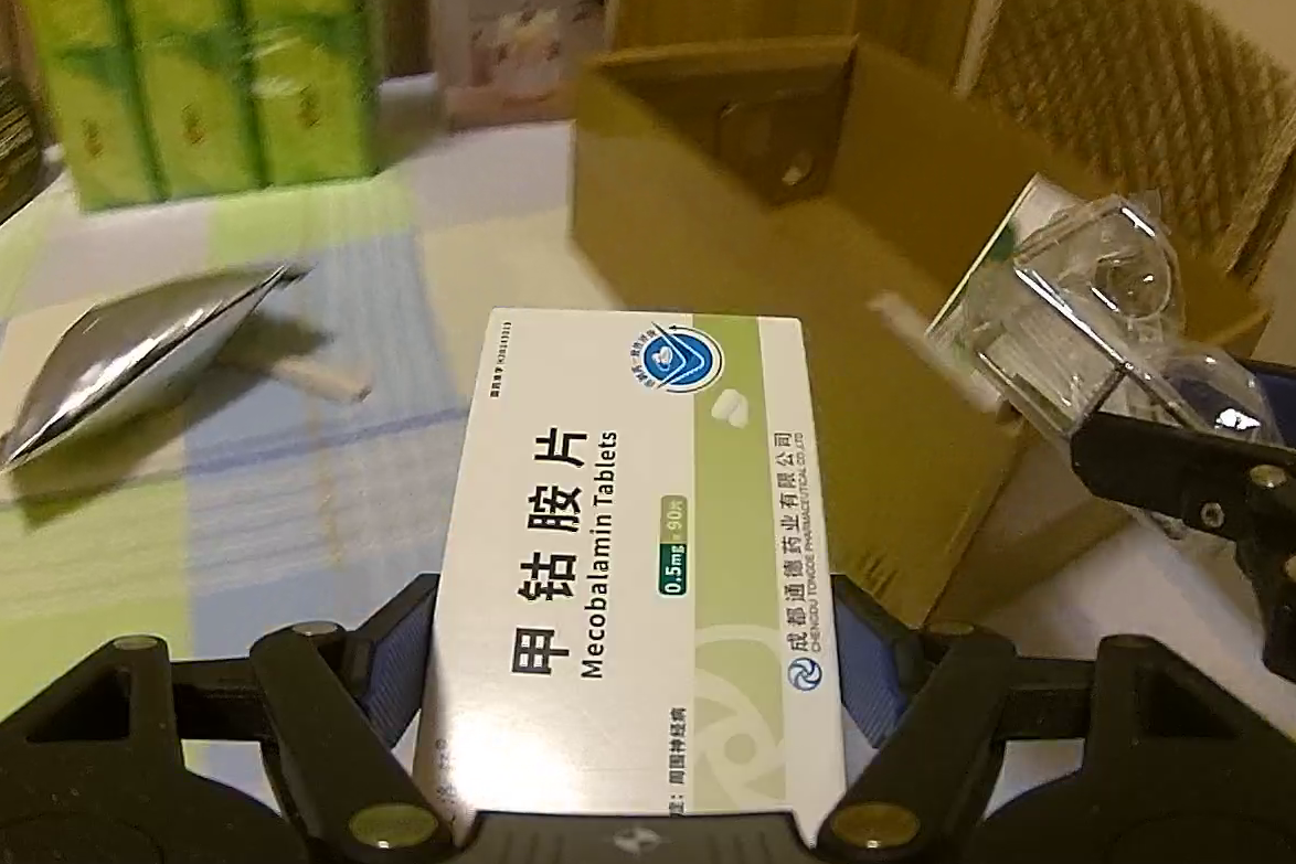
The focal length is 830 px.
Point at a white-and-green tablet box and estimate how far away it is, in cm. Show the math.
Pixel: (652, 528)
Endpoints: (443, 560), (827, 573)
Size in pixels = √((827 − 443)² + (573 − 560)²) = 384 px
True size ≈ 6.6 cm
Distance = focal length × true size / size in pixels = 830 × 6.6 / 384 = 14.3 cm
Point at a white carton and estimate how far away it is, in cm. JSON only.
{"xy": [526, 9], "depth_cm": 58.6}
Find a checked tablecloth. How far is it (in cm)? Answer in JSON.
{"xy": [101, 550], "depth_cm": 31.8}
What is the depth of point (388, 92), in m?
0.696
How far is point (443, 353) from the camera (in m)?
0.439
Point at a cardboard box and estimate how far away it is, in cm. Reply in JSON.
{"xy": [763, 263], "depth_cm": 32.5}
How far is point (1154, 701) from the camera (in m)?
0.078
